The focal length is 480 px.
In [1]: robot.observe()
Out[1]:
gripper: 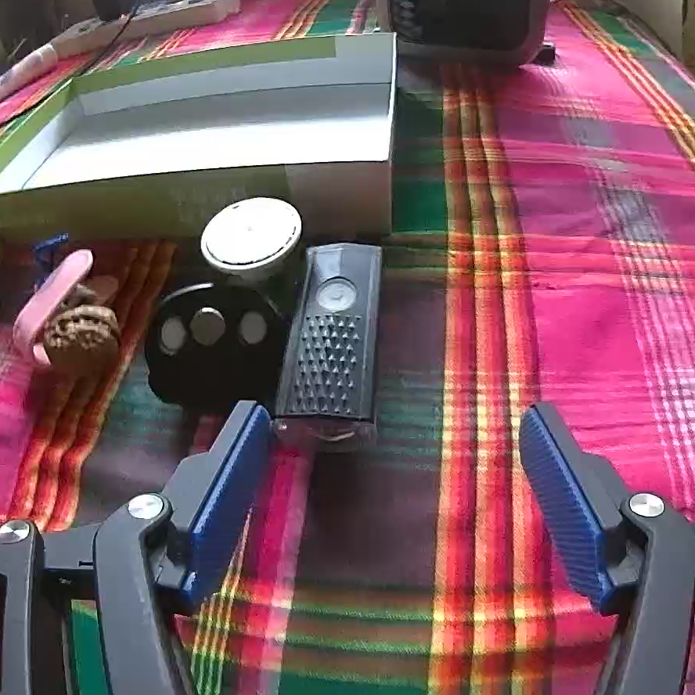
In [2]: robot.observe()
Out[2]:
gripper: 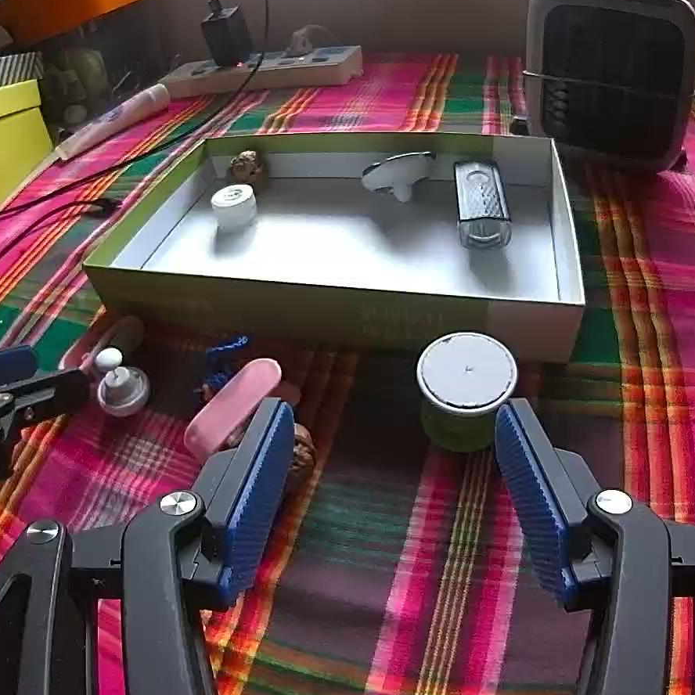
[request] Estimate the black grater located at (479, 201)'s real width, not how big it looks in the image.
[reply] 0.026 meters.
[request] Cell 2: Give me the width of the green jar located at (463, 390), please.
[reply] 0.031 meters.
